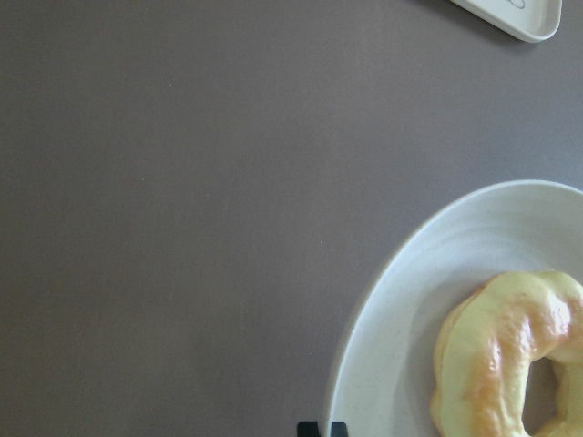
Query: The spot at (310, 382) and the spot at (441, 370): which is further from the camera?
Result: Farther: the spot at (310, 382)
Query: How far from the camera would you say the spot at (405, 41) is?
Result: I'd say 31.0 cm.
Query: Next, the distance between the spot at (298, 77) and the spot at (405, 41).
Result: They're about 9.4 cm apart.
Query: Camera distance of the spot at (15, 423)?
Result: It's 19.9 cm away.
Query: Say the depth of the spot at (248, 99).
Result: Looks like 26.2 cm.
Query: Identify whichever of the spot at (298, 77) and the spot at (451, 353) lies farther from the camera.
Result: Looks like the spot at (298, 77).
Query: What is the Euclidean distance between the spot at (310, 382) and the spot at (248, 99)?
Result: Around 17.5 cm.
